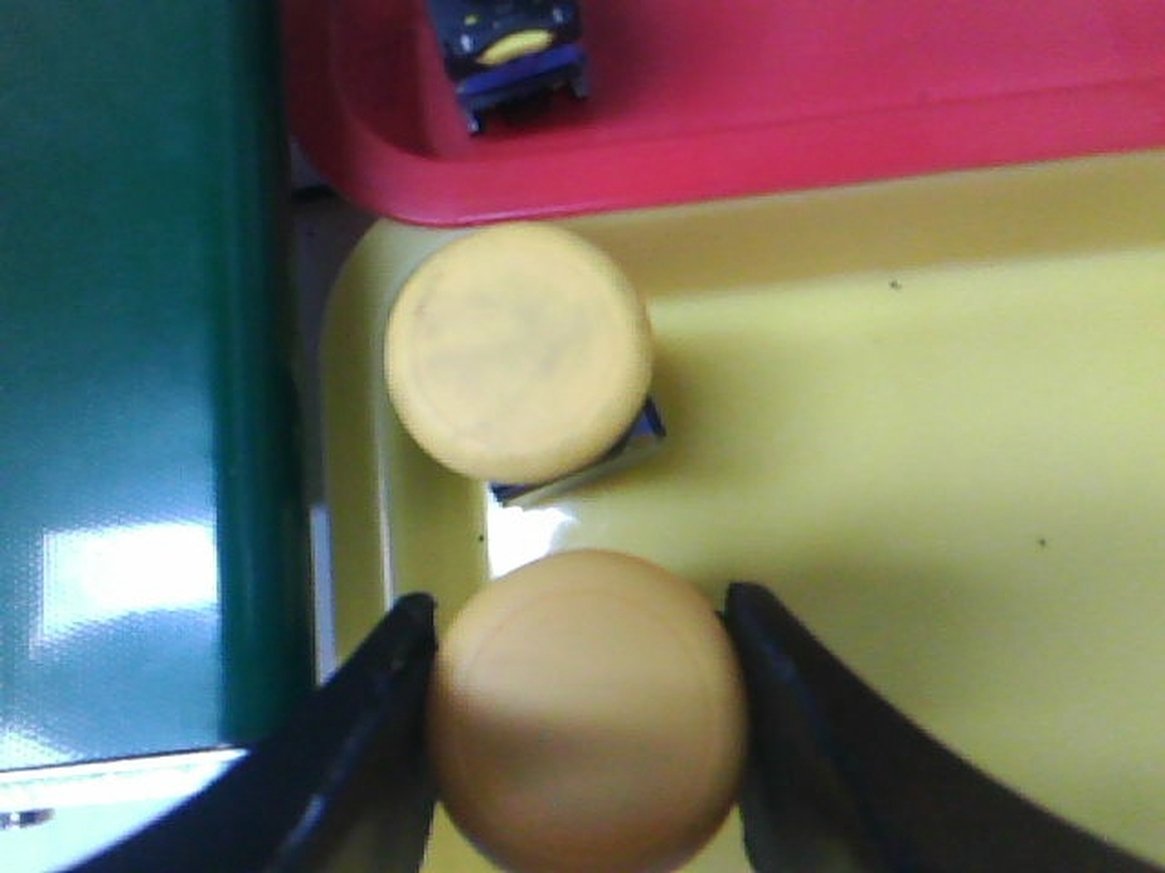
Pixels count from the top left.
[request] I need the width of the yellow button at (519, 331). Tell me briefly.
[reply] About 0.038 meters across.
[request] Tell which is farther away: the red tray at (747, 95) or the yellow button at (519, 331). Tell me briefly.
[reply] The red tray is more distant.
